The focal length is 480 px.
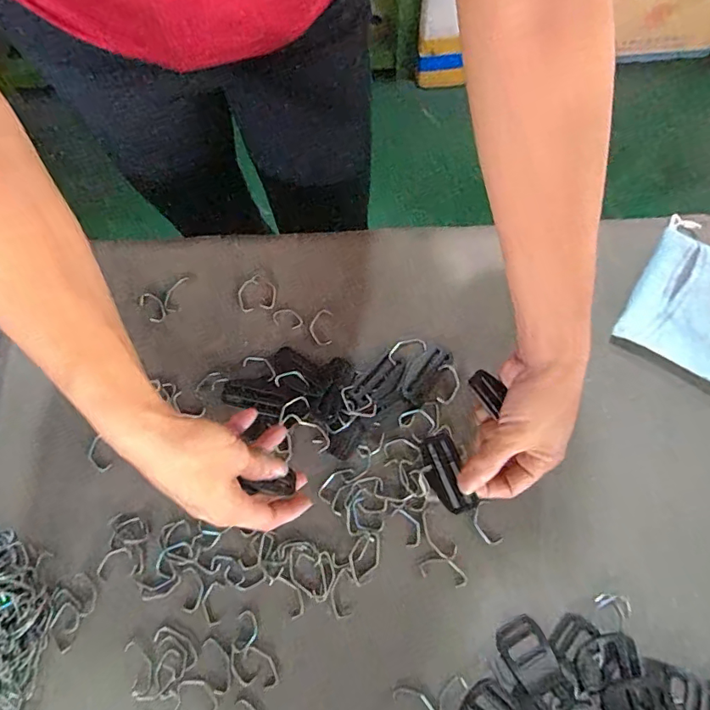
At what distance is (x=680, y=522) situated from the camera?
1.323 ft

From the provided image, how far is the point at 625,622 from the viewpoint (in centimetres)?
37.9

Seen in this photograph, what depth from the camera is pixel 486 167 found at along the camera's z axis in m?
0.307

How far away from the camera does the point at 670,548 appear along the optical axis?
0.399m

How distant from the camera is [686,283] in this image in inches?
16.60

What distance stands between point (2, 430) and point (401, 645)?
397 millimetres

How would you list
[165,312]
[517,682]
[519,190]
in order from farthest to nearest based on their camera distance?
[165,312], [517,682], [519,190]

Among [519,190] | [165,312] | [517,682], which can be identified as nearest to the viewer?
[519,190]

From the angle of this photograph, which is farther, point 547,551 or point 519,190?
point 547,551

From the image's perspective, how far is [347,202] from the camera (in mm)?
532

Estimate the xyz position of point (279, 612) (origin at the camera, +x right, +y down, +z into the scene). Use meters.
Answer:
(-0.060, 0.206, 0.385)

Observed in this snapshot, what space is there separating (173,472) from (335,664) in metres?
0.214

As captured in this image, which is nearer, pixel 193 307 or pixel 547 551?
pixel 547 551

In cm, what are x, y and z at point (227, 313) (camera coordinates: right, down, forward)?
(-12.3, -4.0, 46.2)

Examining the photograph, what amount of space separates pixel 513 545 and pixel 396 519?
0.320ft

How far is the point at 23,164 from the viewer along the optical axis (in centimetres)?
26.5

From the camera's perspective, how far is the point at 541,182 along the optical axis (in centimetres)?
28.5

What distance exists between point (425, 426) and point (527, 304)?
145 mm

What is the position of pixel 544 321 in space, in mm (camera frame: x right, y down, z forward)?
(125, -22, 321)

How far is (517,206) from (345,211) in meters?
0.268

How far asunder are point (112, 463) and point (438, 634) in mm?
310

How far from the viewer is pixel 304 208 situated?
0.554 metres

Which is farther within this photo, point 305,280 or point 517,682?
point 305,280
